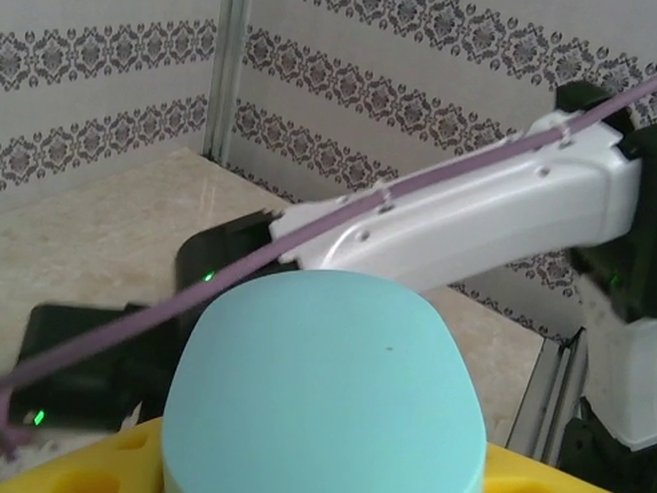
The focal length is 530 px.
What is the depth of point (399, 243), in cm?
25.6
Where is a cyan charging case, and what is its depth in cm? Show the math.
Position in the image: (325, 434)
Opposite edges: (163, 424), (482, 424)
Size in pixels = 482 - 163 = 319 px
Real size: about 3.9 cm
Distance from the camera = focal length * real size / size in pixels = 530 * 3.9 / 319 = 6.5 cm
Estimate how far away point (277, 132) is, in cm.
97.2
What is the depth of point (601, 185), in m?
0.251
